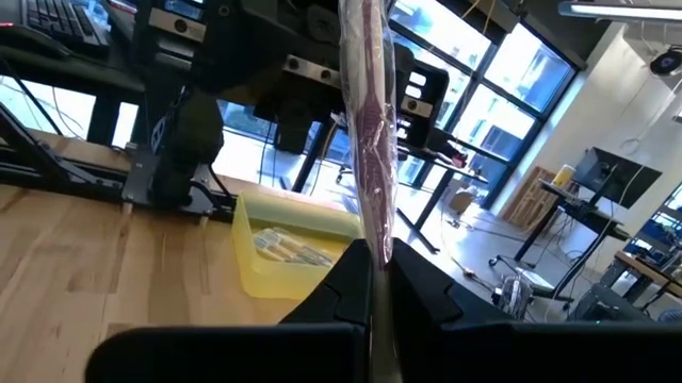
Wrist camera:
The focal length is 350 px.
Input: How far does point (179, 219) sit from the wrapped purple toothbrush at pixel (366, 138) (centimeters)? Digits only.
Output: 50.5
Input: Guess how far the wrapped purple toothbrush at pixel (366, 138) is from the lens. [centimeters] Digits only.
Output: 10.3
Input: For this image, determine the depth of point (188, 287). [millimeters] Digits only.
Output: 418
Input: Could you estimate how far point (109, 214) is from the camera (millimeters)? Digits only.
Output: 468
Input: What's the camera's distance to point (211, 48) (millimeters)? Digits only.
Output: 176
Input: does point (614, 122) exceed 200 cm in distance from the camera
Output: Yes
